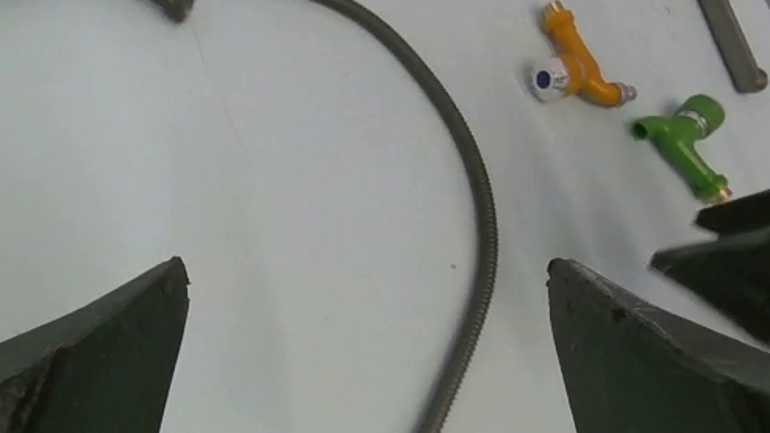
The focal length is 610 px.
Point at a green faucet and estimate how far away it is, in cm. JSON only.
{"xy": [689, 141], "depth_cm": 54.9}
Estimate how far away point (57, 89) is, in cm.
39.2
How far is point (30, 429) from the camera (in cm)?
8.1
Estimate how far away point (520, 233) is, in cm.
47.7
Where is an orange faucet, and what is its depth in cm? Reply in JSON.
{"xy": [580, 75], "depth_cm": 51.7}
